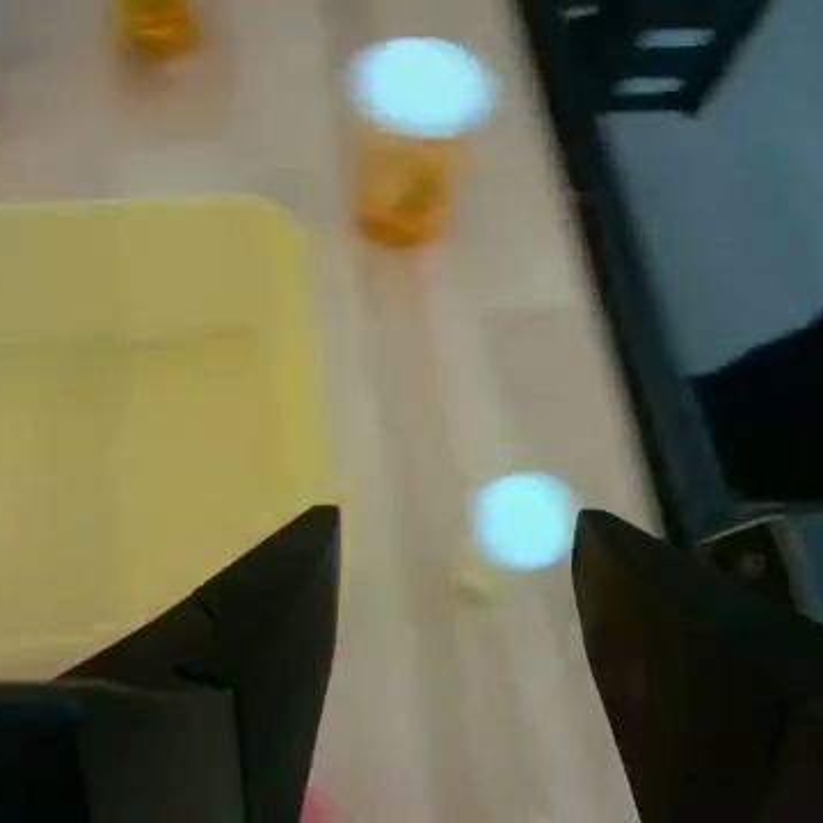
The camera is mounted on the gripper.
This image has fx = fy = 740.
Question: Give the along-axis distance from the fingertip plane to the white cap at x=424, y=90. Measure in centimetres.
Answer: 17.6

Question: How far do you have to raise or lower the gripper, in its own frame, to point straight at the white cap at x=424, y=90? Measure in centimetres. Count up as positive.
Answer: 7.5

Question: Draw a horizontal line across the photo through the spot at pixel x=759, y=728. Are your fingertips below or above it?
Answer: above

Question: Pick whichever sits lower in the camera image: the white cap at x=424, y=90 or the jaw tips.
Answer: the jaw tips

